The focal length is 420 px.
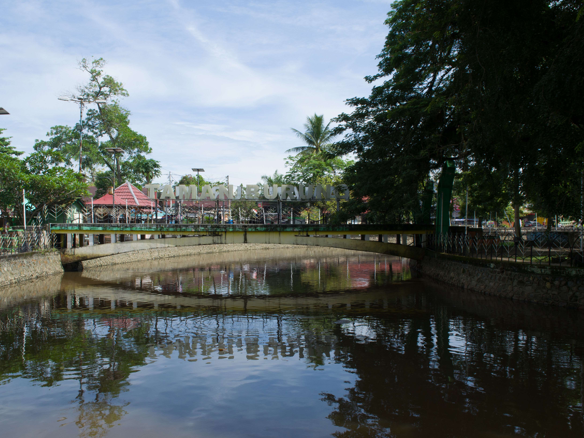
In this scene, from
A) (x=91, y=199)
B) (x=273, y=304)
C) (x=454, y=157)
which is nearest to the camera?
(x=273, y=304)

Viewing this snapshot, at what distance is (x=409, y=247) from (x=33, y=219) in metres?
29.4

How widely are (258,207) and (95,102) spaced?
16.8 meters

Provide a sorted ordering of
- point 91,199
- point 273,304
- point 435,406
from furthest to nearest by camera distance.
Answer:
1. point 91,199
2. point 273,304
3. point 435,406

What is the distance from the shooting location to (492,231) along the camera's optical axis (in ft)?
133

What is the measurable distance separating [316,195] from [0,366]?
2360 cm

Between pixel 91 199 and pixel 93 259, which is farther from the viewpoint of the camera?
pixel 91 199

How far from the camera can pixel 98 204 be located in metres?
37.2

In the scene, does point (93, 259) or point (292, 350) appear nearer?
point (292, 350)

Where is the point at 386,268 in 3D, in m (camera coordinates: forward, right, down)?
(36.29, 8.09, 4.26)

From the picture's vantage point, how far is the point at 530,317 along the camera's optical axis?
16492 mm

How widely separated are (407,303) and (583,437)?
12.6m

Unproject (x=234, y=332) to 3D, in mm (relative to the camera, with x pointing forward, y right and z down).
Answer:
(15384, -2146, 4192)

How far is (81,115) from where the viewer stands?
1666 inches

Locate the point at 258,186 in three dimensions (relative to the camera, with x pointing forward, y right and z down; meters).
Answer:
(31.12, -2.50, -2.42)

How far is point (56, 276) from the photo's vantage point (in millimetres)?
29103

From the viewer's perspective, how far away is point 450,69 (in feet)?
65.1

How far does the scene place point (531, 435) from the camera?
786 centimetres

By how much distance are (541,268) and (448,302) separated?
13.7 ft

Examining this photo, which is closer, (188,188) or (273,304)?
(273,304)

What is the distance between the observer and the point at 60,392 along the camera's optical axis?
383 inches

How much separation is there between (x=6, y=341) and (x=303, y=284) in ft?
55.3

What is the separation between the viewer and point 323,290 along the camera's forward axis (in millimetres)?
24740
